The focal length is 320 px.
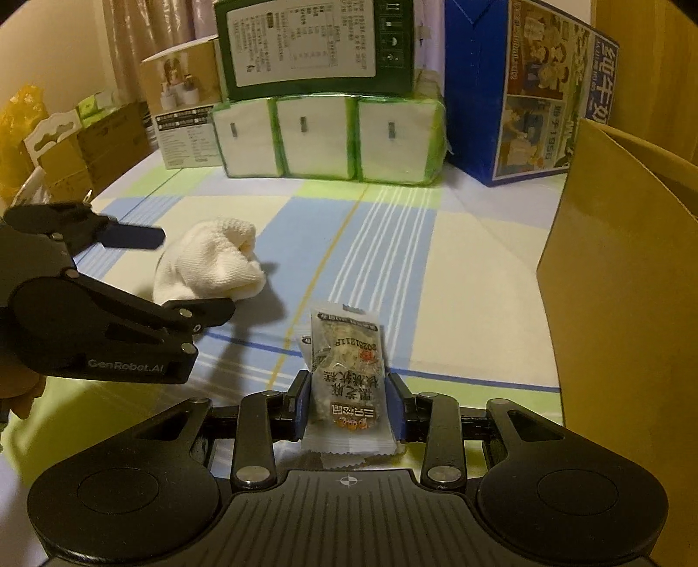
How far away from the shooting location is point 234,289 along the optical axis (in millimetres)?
183

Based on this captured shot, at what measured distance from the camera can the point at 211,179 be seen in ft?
1.205

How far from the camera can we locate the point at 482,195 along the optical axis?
12.08 inches

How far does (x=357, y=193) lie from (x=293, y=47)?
0.545 feet

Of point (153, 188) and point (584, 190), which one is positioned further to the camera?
point (153, 188)

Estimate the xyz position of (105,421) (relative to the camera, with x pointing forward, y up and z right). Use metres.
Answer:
(0.157, -0.077, -0.156)

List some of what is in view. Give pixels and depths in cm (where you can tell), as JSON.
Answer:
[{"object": "cloth", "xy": [209, 266], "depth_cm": 17.6}, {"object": "brown cardboard box", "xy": [624, 279], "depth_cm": 10.3}, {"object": "blue carton", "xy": [523, 91], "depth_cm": 24.6}, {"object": "clear snack packet", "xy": [347, 375]}, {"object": "green-wrapped tissue pack", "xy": [327, 139], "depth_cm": 30.5}, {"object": "dark green box", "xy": [314, 48], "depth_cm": 23.9}]

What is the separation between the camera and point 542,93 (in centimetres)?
25.4

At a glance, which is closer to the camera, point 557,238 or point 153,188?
point 557,238

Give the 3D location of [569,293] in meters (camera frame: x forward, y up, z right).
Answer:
(0.162, 0.005, 0.131)

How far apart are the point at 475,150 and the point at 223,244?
0.924ft

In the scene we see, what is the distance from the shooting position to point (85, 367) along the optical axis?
9.2 cm

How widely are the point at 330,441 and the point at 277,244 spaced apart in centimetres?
18.2

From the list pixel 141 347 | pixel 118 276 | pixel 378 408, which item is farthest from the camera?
pixel 118 276

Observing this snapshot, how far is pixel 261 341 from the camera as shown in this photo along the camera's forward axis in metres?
0.199

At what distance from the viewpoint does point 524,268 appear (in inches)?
9.06

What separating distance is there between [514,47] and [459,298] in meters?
0.251

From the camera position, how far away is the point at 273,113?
292mm
